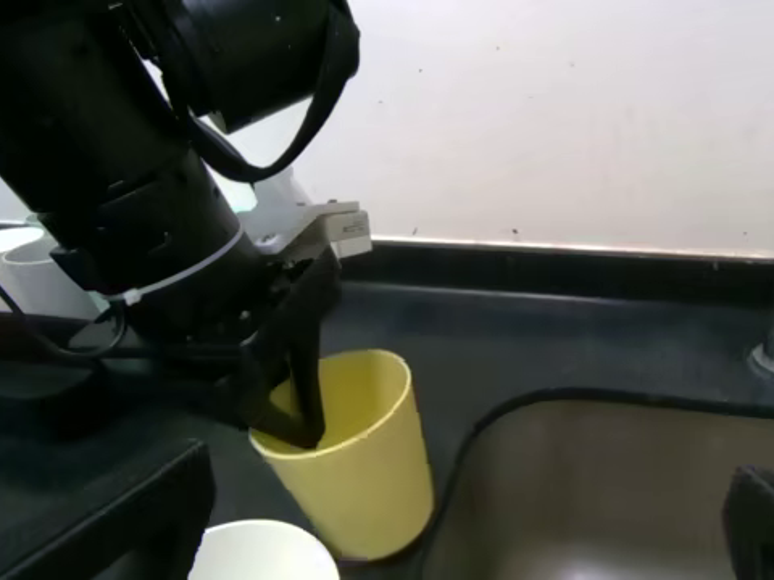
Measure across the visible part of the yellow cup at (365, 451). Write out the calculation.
Actual size ≈ 6.7 cm
Endpoints: (298, 502), (418, 412)
Size in pixels = sqrt((418 - 298)^2 + (502 - 412)^2) = 150 px
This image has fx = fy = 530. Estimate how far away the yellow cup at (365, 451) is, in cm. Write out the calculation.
Distance = focal length * actual size / size in pixels = 530 * 6.7 / 150 = 23.7 cm
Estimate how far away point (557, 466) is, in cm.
37.9
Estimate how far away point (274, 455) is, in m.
0.22
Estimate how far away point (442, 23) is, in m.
0.44
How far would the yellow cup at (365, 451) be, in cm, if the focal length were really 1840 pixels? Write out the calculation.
Distance = focal length * actual size / size in pixels = 1840 * 6.7 / 150 = 82.2 cm
